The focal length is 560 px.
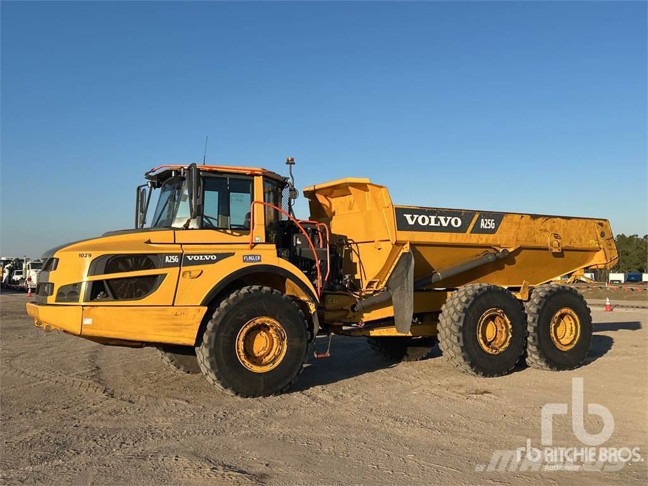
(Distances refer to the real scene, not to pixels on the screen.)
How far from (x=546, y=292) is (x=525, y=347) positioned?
957mm

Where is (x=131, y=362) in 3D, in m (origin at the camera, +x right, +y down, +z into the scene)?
(-3.09, 1.93, 9.03)

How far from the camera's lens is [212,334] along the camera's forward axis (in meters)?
6.39

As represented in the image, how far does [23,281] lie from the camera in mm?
44594

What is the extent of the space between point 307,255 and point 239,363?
78.8 inches

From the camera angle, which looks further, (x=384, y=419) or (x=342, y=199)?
(x=342, y=199)

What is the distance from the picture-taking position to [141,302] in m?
6.24

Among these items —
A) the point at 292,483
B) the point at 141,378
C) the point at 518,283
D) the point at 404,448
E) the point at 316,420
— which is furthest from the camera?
the point at 518,283

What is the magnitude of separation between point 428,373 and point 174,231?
4.40 metres

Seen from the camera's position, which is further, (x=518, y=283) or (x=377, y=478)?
(x=518, y=283)

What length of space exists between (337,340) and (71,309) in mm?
7346

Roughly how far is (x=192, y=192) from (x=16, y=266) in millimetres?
53487

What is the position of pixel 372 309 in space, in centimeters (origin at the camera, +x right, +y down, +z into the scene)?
(71, 97, 819)

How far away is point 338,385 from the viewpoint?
7.52 m

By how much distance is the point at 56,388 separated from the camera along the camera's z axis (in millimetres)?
7090

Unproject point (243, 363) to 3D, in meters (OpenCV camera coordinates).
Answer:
(-0.94, 1.41, 6.59)

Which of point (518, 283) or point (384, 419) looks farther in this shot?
point (518, 283)

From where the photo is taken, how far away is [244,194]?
7199mm

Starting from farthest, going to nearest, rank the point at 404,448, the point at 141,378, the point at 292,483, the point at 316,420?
1. the point at 141,378
2. the point at 316,420
3. the point at 404,448
4. the point at 292,483

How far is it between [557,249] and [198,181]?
6084mm

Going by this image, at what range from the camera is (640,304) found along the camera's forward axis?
25500 millimetres

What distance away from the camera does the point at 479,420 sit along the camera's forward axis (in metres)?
5.88

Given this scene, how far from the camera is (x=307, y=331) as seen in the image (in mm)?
7020
